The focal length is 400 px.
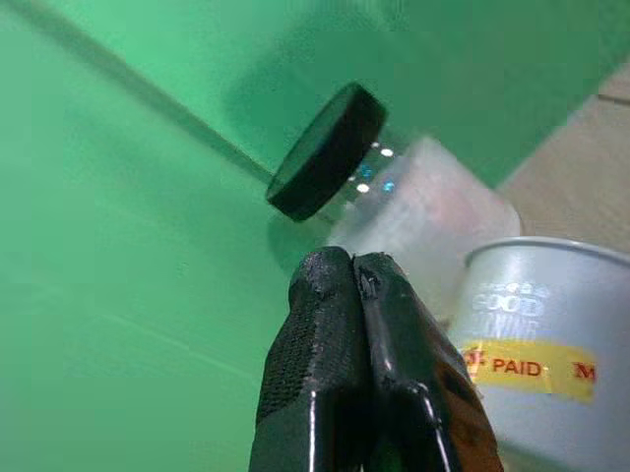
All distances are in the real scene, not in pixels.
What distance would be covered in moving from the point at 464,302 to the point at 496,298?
1.9 cm

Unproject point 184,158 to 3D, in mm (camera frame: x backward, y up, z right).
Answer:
(-300, 58, -100)

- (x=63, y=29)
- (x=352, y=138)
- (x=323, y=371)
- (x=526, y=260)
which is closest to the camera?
(x=323, y=371)

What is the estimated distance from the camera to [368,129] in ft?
0.742

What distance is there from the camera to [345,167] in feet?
0.739

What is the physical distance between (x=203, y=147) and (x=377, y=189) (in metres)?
0.157

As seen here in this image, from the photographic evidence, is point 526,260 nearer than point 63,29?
Yes

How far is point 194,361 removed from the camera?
0.194 metres

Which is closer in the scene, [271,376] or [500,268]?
[271,376]

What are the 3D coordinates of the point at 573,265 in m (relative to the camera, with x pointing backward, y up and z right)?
(-0.148, -0.011, 0.094)

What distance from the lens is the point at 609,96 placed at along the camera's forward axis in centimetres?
29.1

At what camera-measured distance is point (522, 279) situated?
158 mm

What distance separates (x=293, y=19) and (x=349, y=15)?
4.1cm

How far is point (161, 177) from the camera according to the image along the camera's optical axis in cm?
27.4

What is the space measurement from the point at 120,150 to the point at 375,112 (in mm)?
169

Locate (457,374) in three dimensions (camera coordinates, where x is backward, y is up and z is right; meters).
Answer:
(-0.063, -0.022, 0.022)

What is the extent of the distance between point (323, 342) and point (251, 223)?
0.238 meters

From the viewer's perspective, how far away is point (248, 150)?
333 millimetres

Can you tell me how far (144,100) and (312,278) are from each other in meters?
0.296

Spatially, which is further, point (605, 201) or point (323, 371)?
point (605, 201)

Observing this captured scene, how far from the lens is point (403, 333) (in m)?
0.063

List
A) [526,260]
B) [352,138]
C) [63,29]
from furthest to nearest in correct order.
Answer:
[63,29]
[352,138]
[526,260]

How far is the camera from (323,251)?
0.289ft
